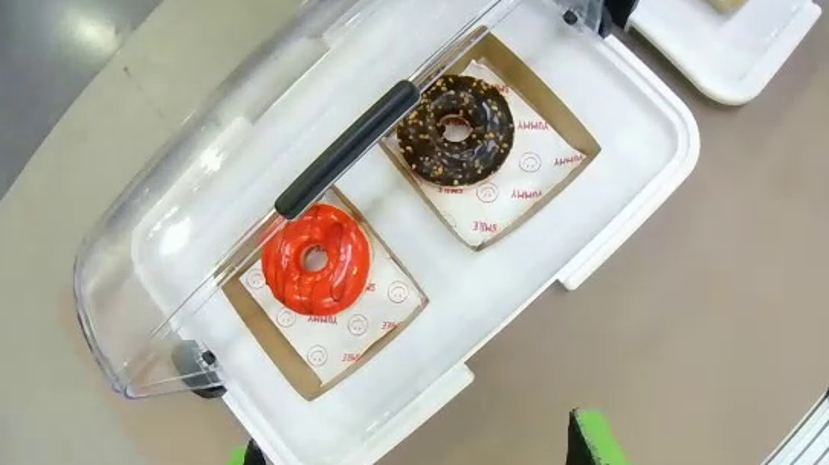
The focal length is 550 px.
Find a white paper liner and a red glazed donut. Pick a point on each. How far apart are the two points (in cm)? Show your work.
White paper liner: pixel (330, 343), depth: about 46.7 cm
Red glazed donut: pixel (327, 290), depth: about 43.7 cm
Offset across the image: about 4.6 cm
Depth offset = 46.7 - 43.7 = 3.0 cm
Total distance = sqrt(offset across the image^2 + depth offset^2) = sqrt(4.6^2 + 3.0^2) = 5.5 cm
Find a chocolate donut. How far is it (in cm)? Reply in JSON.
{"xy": [466, 102], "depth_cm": 42.2}
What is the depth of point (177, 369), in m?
0.438
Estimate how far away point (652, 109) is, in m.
0.398
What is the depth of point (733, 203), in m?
0.395
